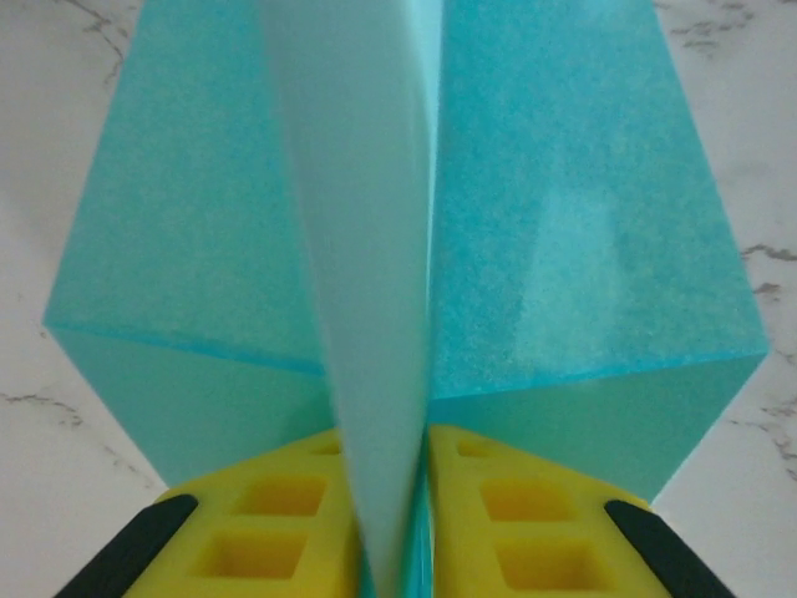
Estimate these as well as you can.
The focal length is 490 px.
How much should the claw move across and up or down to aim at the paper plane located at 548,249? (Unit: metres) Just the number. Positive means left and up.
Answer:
-0.026, +0.037
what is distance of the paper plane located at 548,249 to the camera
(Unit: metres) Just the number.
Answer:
0.087
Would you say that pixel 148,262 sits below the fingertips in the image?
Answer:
no
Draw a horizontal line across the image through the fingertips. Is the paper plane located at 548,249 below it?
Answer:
no
